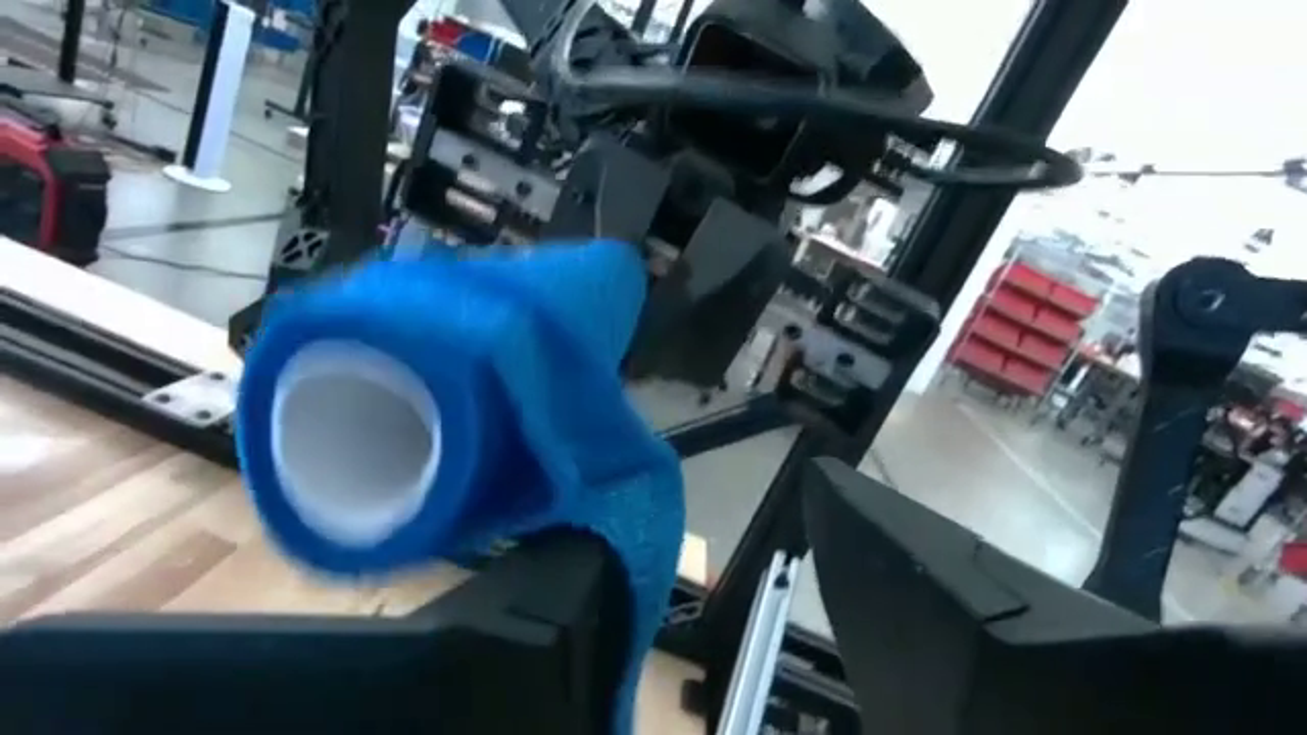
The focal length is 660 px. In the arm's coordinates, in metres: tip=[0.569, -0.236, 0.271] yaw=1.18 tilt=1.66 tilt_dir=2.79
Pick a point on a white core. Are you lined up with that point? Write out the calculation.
White core: pixel (362, 431)
Spot straight below the gripper: below the image
Offset right in the image ≈ -0.050 m
Offset up in the image ≈ -0.026 m (measured in the arm's xy plane; from this camera angle, the point appears above the landing spot)
Image right, in the arm's axes = (cos(yaw), sin(yaw)) = (cos(1.18), sin(1.18)) = (0.381, 0.925)
Image up, in the arm's axes = (-sin(yaw), cos(yaw)) = (-0.925, 0.381)
Move = offset right × image right + offset up × image up = -0.050 × (0.381, 0.925) + (-0.026) × (-0.925, 0.381) = (0.005, -0.056) m
New position = tip + move = (0.569, -0.236) + (0.005, -0.056) = (0.574, -0.292) m
Distance to move = √(0.005² + (-0.056)²) = 0.056 m
Lined up (within 0.02 m)? 0.056 ≥ 0.02, so no
